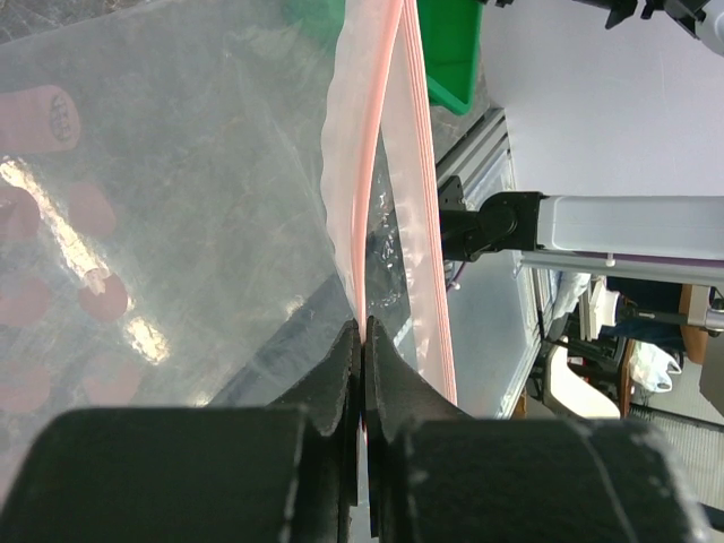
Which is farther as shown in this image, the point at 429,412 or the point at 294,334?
the point at 294,334

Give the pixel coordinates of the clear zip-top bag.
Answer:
(170,215)

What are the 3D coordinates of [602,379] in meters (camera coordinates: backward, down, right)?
(-3.255, 0.785, 1.731)

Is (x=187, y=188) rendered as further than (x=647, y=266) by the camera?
No

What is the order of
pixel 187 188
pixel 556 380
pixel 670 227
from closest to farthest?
pixel 187 188 → pixel 670 227 → pixel 556 380

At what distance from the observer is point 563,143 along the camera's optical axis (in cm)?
71.6

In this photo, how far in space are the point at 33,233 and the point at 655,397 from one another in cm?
411.7

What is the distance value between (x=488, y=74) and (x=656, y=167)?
11.57 inches

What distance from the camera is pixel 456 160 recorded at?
618 millimetres

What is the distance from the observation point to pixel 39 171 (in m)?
0.24

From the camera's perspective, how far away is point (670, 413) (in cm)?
334.0

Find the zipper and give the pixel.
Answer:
(360, 226)

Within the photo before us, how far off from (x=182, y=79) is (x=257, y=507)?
0.32m

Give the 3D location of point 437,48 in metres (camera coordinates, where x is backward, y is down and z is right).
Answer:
(-0.512, -0.262, 0.080)

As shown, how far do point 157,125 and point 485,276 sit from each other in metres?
0.58

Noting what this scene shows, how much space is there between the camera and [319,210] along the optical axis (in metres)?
0.38

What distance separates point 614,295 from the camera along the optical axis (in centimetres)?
139.0

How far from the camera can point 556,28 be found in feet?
1.98

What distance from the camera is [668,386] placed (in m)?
2.98
